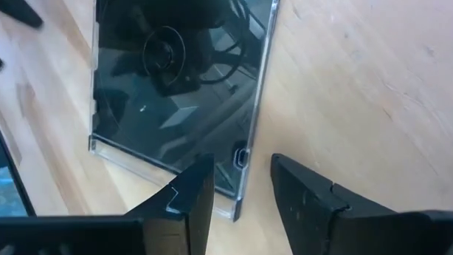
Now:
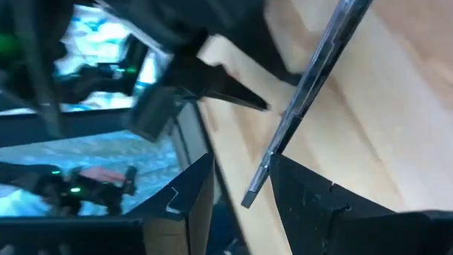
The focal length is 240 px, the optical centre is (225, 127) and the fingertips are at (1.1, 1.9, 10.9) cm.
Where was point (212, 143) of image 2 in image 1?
[19, 176]
